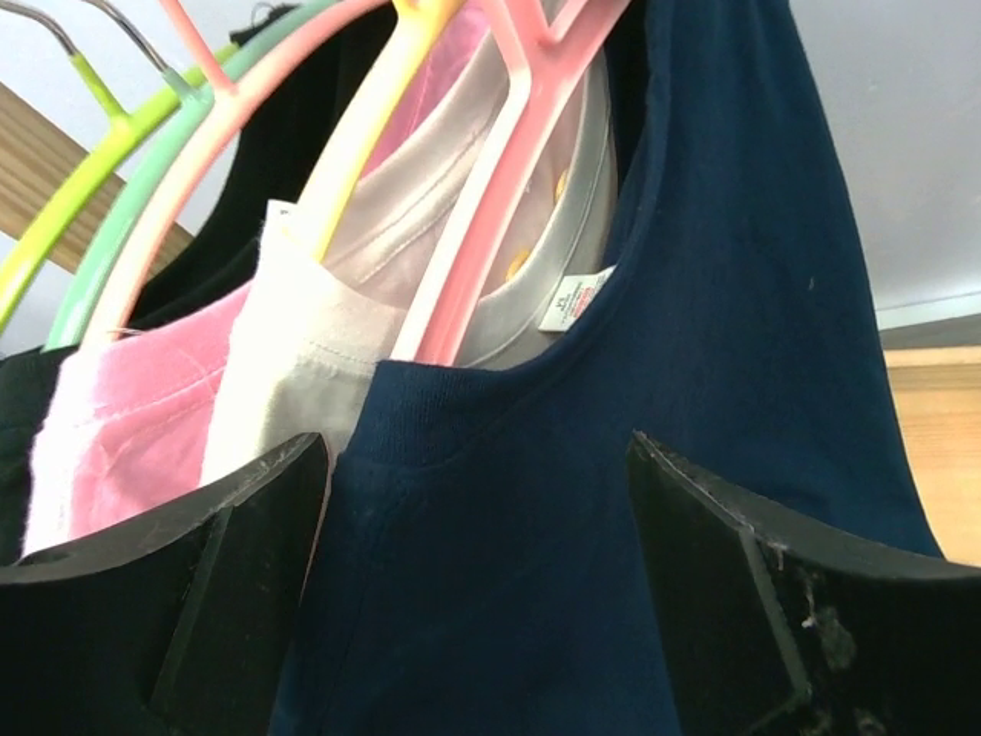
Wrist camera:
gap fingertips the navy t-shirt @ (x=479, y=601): 4.8 cm
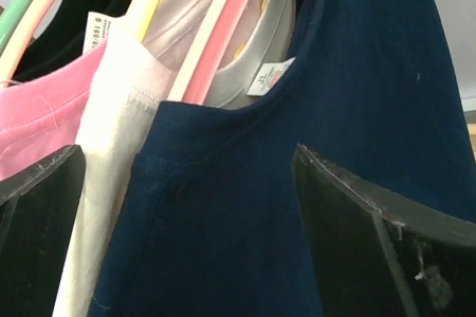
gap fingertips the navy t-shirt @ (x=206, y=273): 5.8 cm
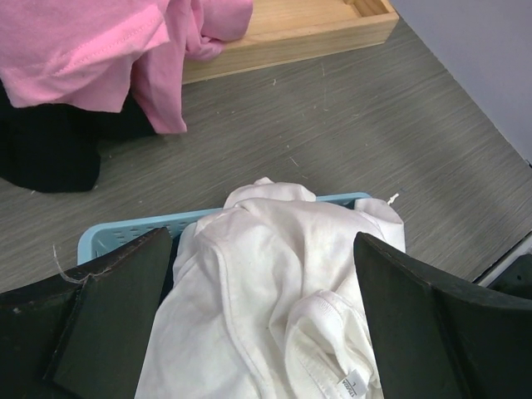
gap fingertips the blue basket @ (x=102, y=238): 21.0 cm
